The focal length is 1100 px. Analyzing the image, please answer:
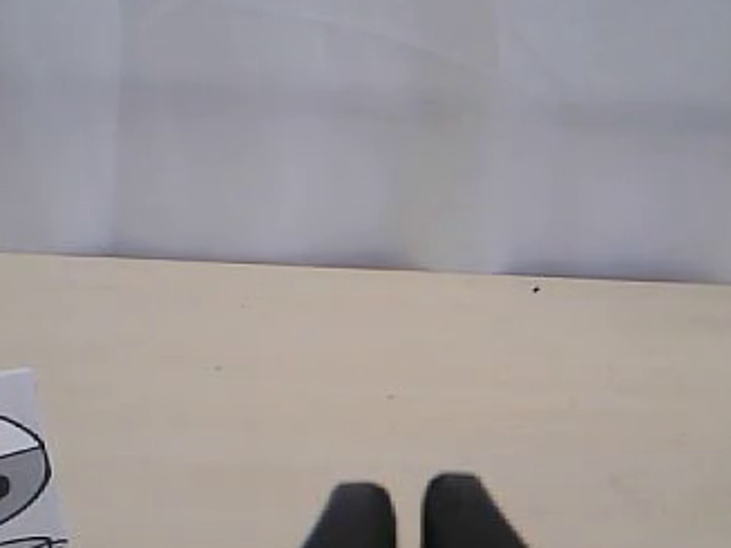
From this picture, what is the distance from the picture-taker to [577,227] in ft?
2.280

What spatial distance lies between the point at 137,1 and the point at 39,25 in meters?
0.060

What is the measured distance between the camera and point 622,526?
48.3 centimetres

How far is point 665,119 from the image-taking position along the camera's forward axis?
66.5 centimetres

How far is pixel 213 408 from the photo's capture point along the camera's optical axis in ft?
1.802

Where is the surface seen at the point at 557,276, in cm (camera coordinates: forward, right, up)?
(70.7, 12.3, -0.2)

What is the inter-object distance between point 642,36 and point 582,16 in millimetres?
38

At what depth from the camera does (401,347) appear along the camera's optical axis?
0.615 m

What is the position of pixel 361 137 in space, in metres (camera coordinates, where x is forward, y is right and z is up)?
(0.671, -0.003, 0.083)

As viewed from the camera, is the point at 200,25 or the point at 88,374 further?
the point at 200,25

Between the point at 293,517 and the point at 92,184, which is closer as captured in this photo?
the point at 293,517

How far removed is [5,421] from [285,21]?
277 millimetres

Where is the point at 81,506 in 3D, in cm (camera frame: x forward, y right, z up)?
(47.3, -12.2, -10.0)

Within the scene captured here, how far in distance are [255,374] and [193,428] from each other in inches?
2.33

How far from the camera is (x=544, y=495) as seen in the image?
1.634 ft

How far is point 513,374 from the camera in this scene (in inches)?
23.41

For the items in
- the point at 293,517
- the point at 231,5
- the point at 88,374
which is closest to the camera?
the point at 293,517

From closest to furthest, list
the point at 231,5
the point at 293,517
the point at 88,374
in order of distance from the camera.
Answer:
the point at 293,517 → the point at 88,374 → the point at 231,5

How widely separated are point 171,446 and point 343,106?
0.810ft

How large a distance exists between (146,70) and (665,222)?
33.1 centimetres

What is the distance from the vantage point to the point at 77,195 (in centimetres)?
68.5

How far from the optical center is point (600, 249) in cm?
70.2

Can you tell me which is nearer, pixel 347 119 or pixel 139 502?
pixel 139 502
